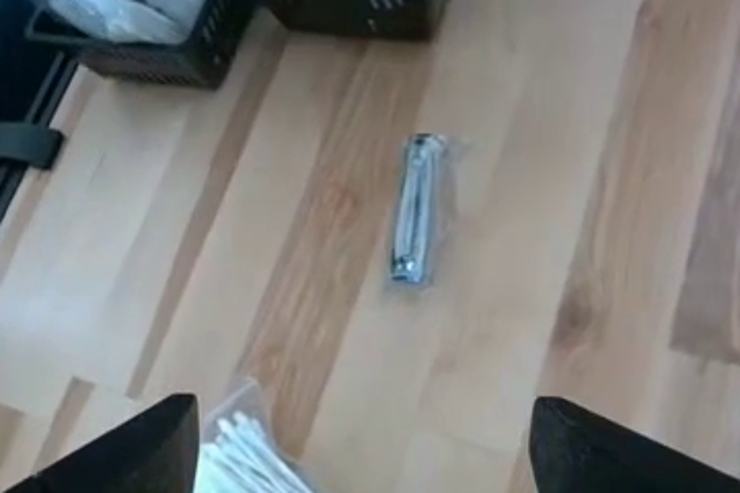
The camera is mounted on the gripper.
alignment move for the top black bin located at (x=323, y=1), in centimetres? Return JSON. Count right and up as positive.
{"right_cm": -0.2, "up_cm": 8.4}
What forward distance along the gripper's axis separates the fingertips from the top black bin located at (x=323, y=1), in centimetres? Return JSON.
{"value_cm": 26.6}
